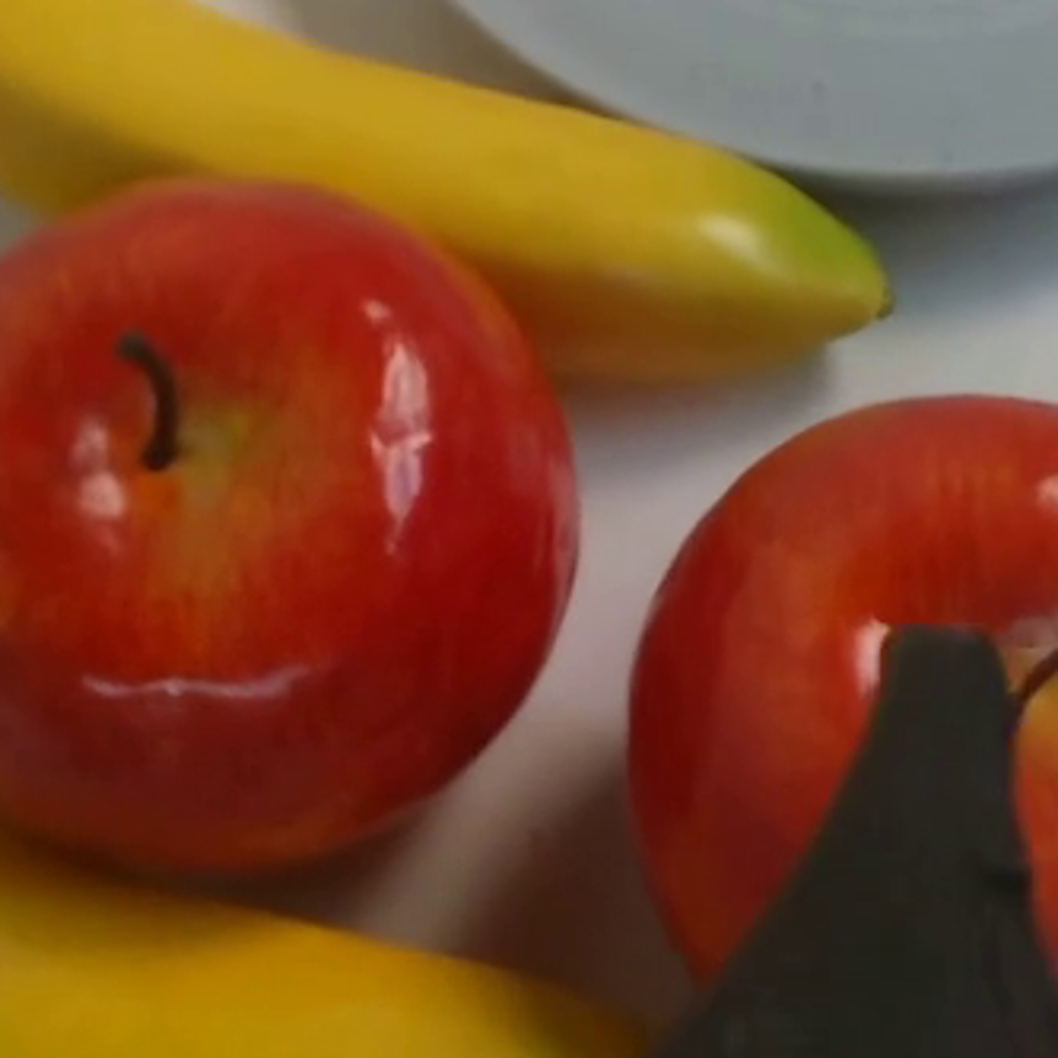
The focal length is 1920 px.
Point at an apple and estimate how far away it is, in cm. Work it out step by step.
Location: (217, 487)
Endpoints: (62, 843), (376, 215)
Span in pixels = √((376 − 62)² + (843 − 215)²) = 702 px
Physical span ≈ 7.7 cm
Depth = focal length × physical span / span in pixels = 1920 × 7.7 / 702 = 21.1 cm
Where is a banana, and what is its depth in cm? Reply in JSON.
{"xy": [649, 255], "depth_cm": 26.4}
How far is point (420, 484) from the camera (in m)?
0.207
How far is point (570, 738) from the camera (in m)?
0.265
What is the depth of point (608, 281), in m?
0.264
